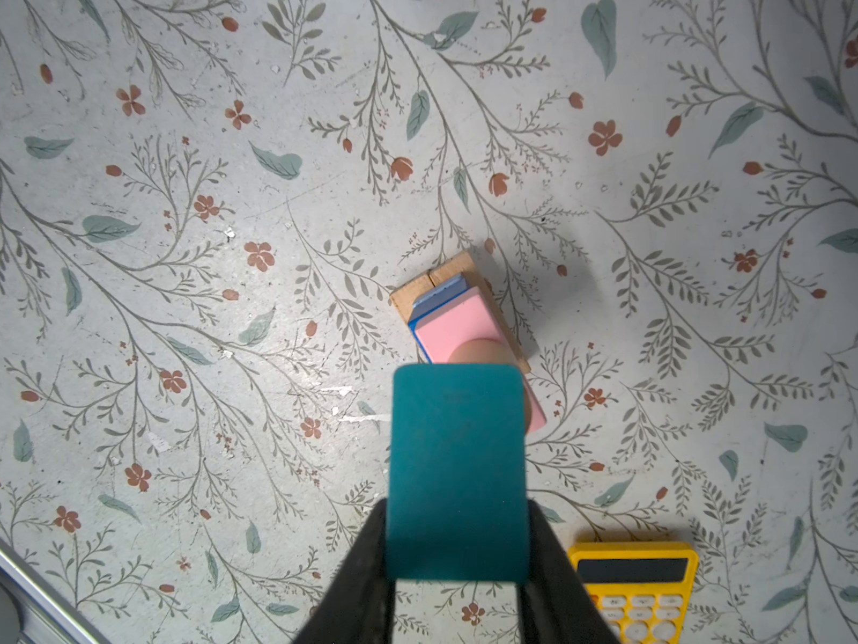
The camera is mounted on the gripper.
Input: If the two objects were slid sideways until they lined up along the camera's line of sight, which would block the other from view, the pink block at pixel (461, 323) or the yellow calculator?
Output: The pink block.
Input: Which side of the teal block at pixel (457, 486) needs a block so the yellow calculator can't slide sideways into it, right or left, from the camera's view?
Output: Right.
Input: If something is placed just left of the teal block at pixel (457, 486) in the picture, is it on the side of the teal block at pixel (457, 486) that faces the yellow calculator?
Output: No.
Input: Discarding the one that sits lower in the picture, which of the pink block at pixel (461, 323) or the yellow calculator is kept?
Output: The pink block.
